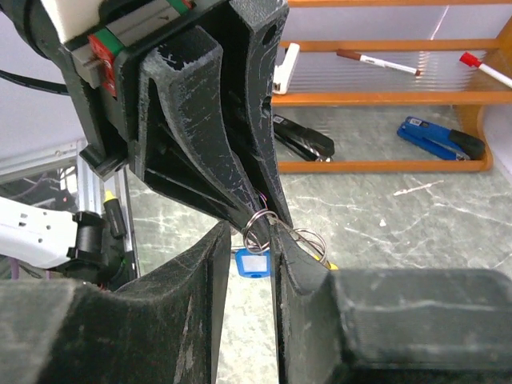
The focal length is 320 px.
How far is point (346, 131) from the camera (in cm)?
66.4
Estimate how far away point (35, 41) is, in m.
0.119
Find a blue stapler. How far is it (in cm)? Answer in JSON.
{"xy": [450, 144], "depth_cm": 59.4}
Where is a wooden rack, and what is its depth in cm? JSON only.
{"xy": [470, 102], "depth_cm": 49.2}
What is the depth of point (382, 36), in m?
0.618
